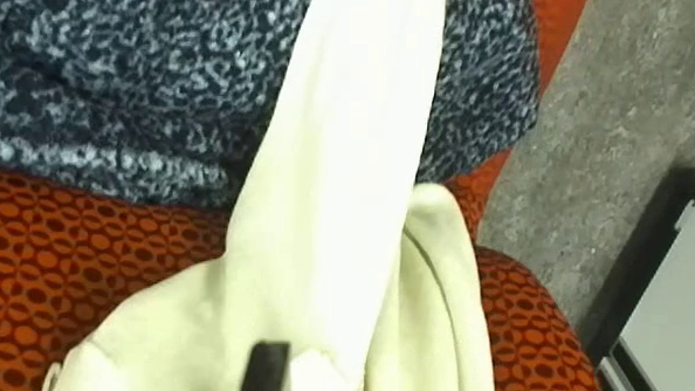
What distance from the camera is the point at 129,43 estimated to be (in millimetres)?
566

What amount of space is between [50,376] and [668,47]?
3.778 ft

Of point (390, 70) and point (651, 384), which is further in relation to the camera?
point (651, 384)

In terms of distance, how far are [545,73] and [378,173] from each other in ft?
0.97

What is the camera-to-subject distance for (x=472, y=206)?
0.86 meters

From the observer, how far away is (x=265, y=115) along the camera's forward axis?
0.64 m

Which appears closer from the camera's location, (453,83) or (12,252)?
(12,252)

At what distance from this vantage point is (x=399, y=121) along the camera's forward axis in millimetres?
560

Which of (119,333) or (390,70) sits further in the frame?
(390,70)

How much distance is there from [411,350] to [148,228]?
0.653 ft

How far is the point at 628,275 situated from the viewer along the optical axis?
1492 mm

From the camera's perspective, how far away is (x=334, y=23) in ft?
1.95

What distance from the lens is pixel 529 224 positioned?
1.47 meters

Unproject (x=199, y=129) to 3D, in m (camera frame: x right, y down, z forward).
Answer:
(-0.108, -0.048, 0.631)

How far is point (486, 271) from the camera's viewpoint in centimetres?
63.0

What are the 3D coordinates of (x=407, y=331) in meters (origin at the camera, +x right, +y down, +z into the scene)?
(0.039, 0.089, 0.551)

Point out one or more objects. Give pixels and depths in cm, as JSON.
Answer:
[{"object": "crumpled navy speckled cloth", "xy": [151, 14], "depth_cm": 56.0}]

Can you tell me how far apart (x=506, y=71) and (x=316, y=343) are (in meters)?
0.32
